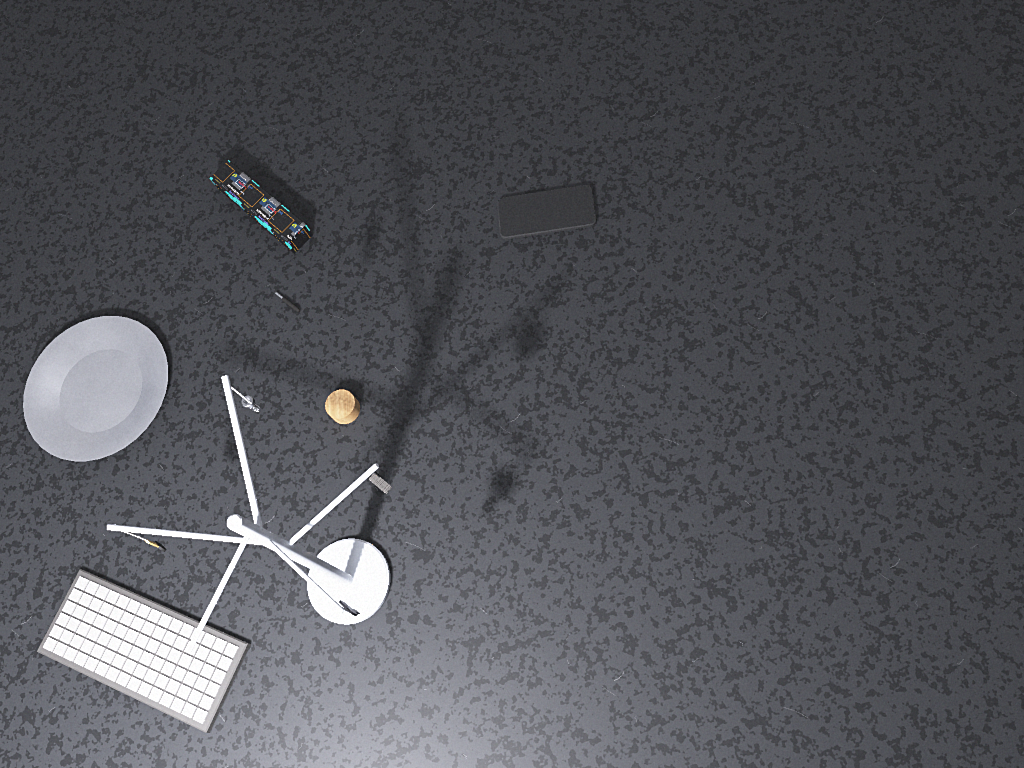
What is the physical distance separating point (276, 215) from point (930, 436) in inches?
41.67

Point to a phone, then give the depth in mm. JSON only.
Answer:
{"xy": [546, 212], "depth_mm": 1581}

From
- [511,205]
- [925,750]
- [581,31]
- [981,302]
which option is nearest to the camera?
[925,750]

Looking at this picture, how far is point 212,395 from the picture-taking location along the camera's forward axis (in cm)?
157.2

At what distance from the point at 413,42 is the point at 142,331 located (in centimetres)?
68.7

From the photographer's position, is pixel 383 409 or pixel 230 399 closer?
pixel 230 399

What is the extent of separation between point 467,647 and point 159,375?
0.66 meters

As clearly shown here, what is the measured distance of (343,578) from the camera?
1.38 metres

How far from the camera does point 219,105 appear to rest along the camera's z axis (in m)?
1.77

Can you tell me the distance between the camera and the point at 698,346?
57.90 inches

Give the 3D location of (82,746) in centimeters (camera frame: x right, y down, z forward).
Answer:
(-61.1, 51.6, 141.0)

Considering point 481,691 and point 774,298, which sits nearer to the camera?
point 481,691

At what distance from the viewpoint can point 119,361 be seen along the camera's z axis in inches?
63.64

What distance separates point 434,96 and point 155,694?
3.445 feet

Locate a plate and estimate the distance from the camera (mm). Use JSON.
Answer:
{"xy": [95, 388], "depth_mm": 1606}

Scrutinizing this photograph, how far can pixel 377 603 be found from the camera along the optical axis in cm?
139.9

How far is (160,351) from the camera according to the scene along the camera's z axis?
159.3 centimetres

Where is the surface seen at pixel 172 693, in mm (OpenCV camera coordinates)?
(-480, 438, 1401)

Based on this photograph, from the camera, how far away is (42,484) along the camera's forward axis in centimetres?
156.5
